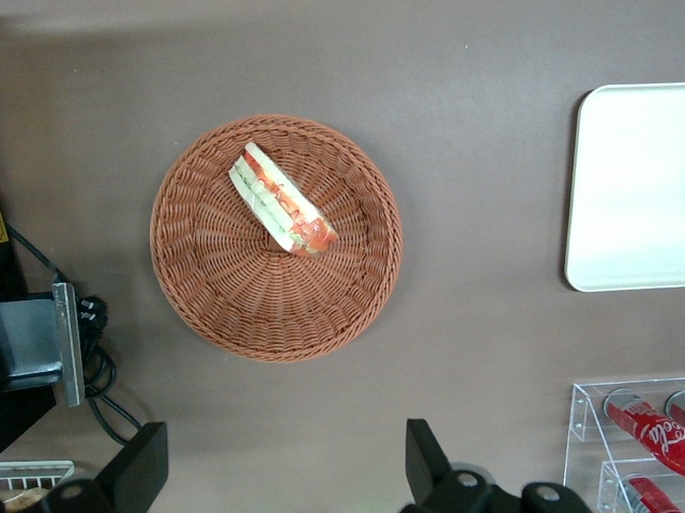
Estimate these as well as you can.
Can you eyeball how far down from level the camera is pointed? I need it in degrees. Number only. 78
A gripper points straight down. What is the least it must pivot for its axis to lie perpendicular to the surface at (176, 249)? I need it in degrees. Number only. 62
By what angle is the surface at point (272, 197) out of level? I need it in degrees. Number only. 42
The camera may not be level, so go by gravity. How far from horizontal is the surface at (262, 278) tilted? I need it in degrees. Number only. 1
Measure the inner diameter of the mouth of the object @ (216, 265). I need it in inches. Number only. 10.7
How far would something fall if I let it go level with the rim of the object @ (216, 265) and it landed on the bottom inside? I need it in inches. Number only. 1.7
